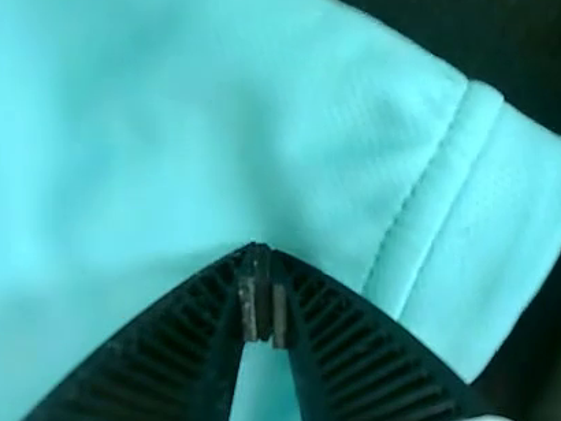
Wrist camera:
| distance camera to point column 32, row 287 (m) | 0.127 |
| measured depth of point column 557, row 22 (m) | 0.134 |
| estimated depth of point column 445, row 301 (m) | 0.129 |
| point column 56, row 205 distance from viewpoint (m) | 0.127 |
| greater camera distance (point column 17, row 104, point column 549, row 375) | point column 549, row 375 |
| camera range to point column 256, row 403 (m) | 0.135 |
